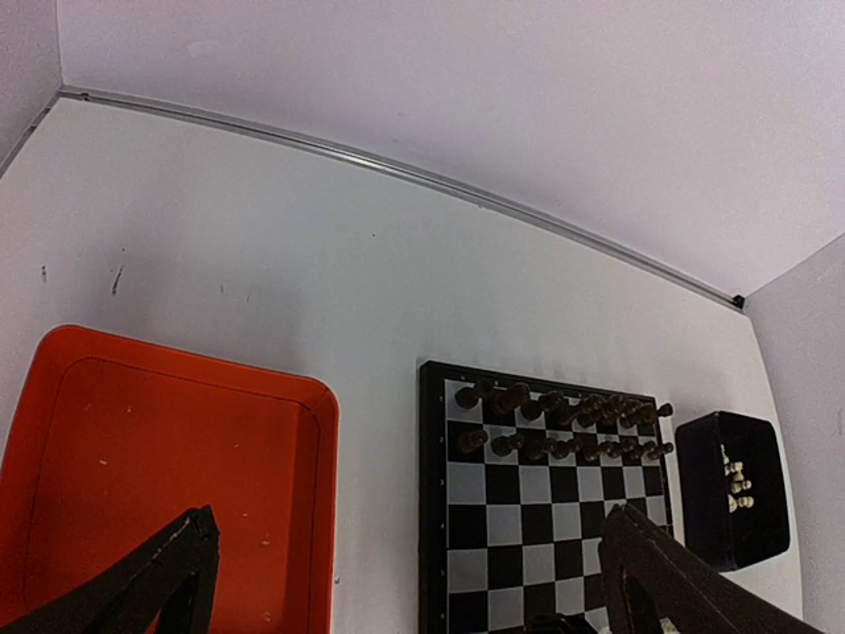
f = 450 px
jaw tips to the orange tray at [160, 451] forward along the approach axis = 12.1 cm
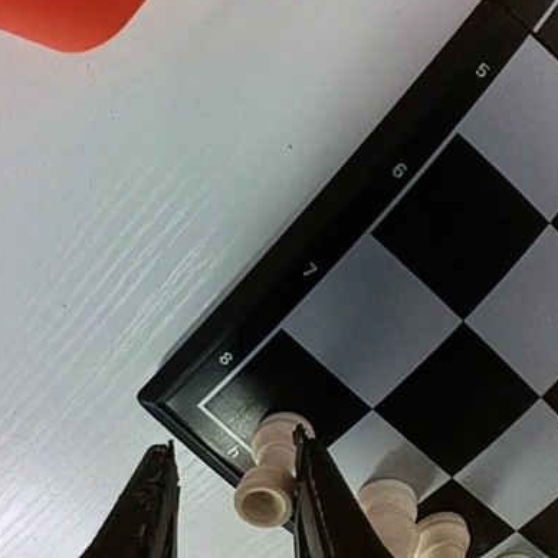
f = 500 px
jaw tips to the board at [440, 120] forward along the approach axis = 4.4 cm
